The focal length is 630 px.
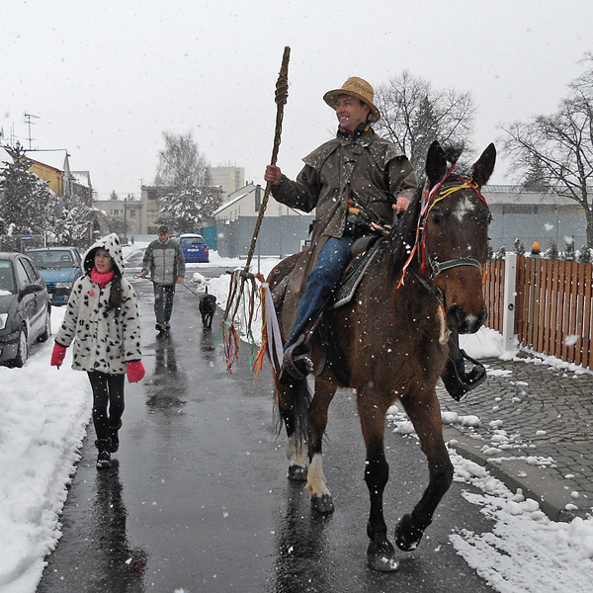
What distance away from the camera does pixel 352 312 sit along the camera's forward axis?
401 cm

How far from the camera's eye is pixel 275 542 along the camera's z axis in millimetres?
4062

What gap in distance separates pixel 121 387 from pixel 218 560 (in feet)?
7.33

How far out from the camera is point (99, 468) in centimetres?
535

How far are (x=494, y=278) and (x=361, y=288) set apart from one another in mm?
7535

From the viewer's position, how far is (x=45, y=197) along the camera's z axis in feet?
108

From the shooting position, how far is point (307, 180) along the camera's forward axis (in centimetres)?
485

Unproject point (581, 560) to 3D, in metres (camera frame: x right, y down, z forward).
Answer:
(1.67, 1.55, 3.66)

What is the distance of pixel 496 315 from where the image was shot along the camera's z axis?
426 inches

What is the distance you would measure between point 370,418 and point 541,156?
47.9 meters

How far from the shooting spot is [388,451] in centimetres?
574

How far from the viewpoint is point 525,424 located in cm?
636

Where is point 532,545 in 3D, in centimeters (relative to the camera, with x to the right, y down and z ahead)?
(147, 155, 391)

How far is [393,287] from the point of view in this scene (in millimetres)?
3727

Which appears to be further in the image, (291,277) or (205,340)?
(205,340)

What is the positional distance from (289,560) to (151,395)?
14.8 feet

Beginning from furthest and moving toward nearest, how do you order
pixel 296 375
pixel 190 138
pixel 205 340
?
1. pixel 190 138
2. pixel 205 340
3. pixel 296 375

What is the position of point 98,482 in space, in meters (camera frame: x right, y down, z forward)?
(-1.60, 1.51, 5.06)

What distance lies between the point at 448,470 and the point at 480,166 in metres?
1.79

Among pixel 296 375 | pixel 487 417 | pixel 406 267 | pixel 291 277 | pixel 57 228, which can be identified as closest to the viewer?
pixel 406 267

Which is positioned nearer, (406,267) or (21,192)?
(406,267)

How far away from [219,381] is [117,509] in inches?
168

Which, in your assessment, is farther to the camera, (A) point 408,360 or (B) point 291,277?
(B) point 291,277
